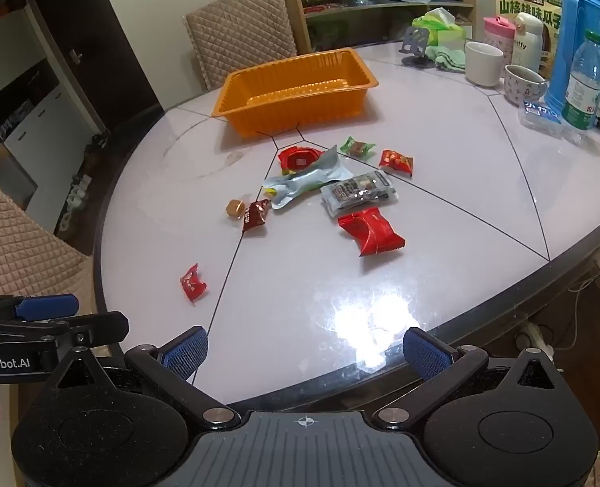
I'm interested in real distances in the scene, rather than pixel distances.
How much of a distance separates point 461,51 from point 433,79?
19.2 centimetres

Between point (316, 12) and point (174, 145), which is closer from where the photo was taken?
point (174, 145)

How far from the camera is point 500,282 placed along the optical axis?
0.266 m

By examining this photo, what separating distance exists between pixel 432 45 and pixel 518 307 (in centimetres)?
69.9

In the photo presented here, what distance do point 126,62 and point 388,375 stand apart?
3.290 metres

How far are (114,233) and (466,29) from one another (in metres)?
1.682

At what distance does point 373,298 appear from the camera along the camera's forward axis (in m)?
0.291

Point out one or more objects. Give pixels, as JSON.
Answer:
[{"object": "empty orange ribbed plastic tray", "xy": [294, 90]}]

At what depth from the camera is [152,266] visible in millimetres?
379

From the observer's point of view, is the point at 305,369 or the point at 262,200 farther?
the point at 262,200

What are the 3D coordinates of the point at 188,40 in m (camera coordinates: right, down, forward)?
(-0.560, -1.021, 1.167)

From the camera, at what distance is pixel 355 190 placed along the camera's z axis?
34.5 cm

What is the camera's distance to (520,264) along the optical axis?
10.64 inches

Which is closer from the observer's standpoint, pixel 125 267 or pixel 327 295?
pixel 327 295

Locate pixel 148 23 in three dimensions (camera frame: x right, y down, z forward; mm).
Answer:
(-740, -1080, 1015)

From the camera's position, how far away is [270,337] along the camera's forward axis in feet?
0.950

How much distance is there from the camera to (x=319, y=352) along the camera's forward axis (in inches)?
10.65

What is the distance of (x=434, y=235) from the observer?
0.317 metres
